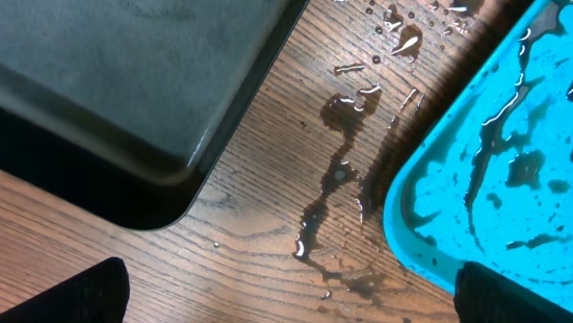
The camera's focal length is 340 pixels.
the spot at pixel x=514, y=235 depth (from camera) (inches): 8
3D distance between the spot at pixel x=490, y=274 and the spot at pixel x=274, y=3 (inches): 5
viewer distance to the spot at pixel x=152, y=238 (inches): 8
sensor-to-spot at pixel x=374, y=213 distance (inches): 8
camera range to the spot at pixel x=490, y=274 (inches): 3
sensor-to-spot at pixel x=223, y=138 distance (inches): 6
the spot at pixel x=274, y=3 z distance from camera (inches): 6
